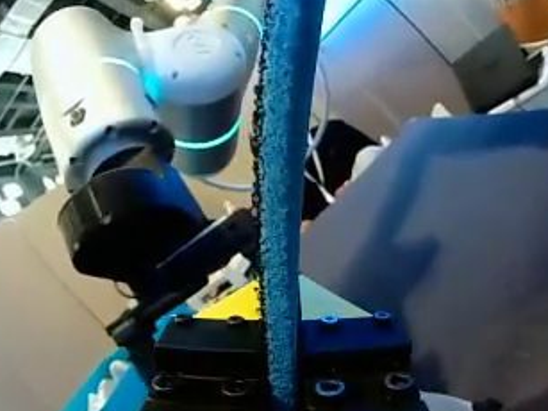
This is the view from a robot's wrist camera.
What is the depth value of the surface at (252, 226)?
22.4cm
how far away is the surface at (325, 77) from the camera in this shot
190.9cm
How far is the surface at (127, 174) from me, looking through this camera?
18.6cm
